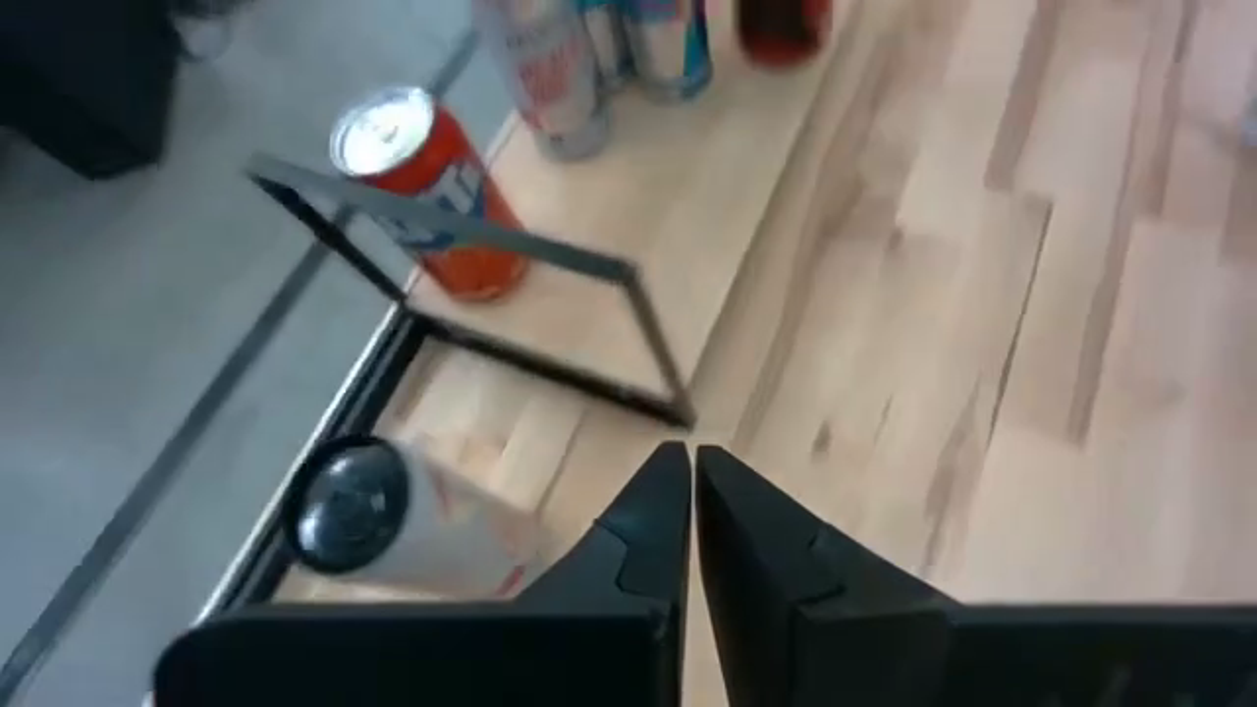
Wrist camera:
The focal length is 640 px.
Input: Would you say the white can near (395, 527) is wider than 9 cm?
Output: No.
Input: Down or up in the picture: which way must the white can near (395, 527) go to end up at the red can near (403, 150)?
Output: up
